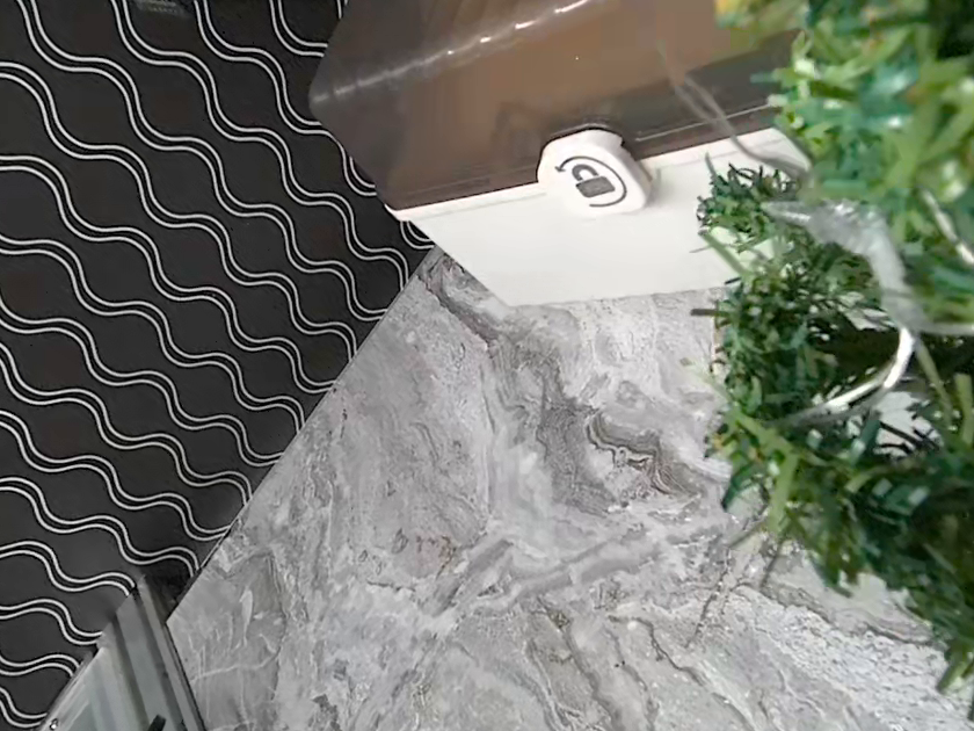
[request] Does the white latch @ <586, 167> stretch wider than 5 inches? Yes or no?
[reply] no
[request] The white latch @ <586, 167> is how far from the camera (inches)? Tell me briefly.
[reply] About 14.9 inches from the camera.
